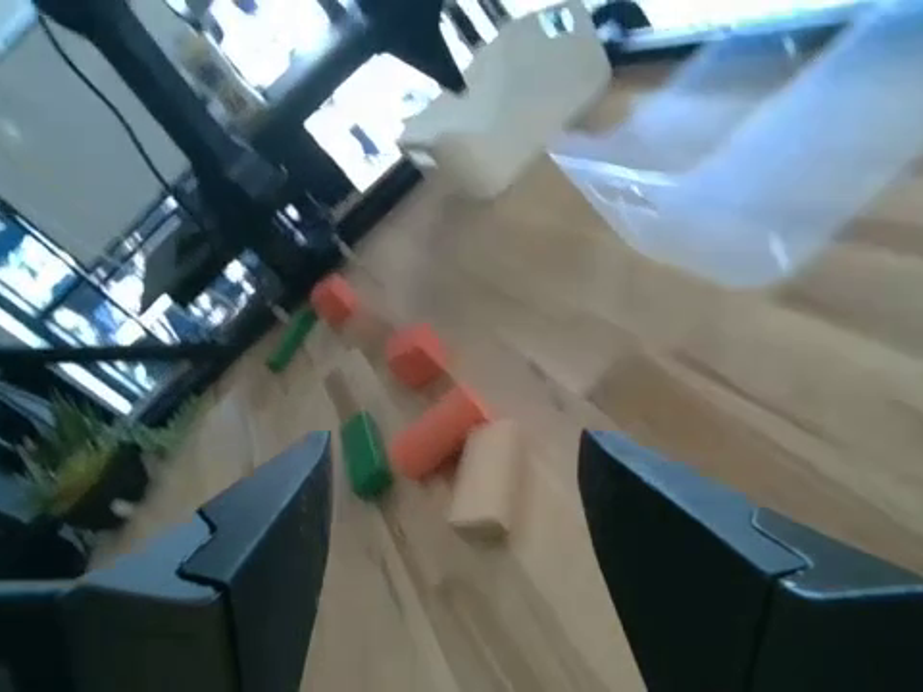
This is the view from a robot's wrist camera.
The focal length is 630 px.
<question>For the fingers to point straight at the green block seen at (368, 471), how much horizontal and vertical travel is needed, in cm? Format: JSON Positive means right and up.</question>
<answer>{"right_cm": -3.3, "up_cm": -15.7}</answer>
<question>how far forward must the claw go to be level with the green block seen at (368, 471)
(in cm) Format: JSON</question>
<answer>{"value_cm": 24.7}</answer>
